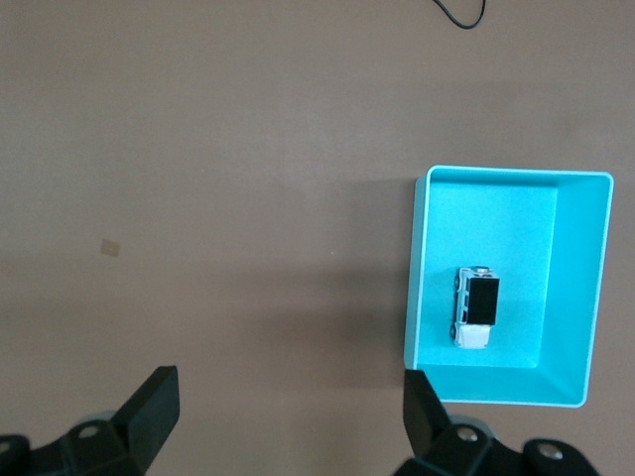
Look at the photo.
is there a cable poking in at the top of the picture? yes, a bit of dark cable shows at the top edge.
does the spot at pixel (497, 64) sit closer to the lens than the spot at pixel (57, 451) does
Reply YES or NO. NO
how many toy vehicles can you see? there's just one toy vehicle.
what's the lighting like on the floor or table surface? fairly dim, with soft shadows
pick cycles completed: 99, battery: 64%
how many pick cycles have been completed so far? 99 pick cycles have been completed.
